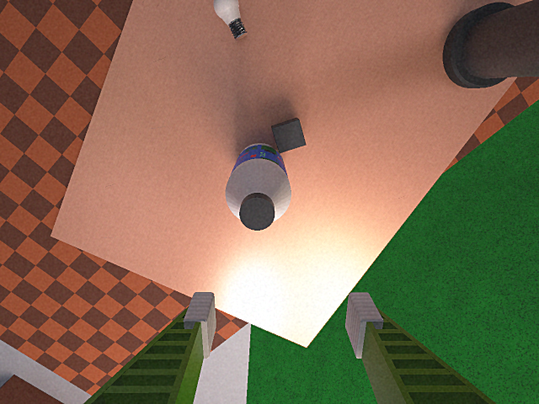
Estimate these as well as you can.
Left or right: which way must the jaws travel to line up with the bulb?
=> Left.
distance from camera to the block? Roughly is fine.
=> 362 mm.
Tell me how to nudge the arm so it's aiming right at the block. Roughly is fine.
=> 21 mm right; 54 mm up.
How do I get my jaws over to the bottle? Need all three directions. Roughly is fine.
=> 13 mm left; 20 mm up; 142 mm forward.
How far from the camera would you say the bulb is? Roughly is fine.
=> 325 mm.
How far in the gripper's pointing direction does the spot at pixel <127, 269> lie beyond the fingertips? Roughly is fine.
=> 294 mm.
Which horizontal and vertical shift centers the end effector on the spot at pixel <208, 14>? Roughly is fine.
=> 74 mm left; 190 mm up.
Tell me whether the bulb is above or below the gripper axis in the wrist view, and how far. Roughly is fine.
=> 182 mm up.
